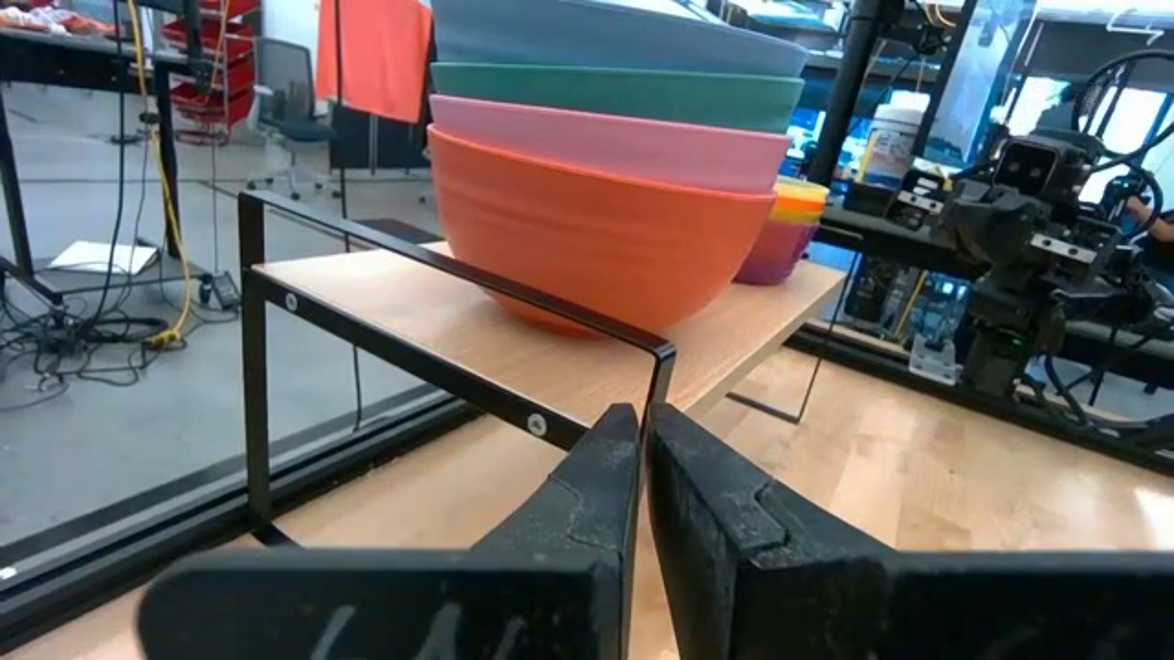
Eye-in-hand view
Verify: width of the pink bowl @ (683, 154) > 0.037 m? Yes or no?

no

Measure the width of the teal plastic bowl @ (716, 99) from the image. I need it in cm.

That'd be about 1.3 cm.

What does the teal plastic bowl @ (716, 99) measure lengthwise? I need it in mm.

Around 126 mm, longest side.

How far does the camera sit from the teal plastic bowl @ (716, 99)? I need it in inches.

7.4 in, roughly.

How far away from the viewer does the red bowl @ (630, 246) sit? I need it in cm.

The red bowl @ (630, 246) sits about 20.3 cm away.

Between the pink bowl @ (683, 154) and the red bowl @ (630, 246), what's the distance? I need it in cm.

My estimate is 3.5 cm.

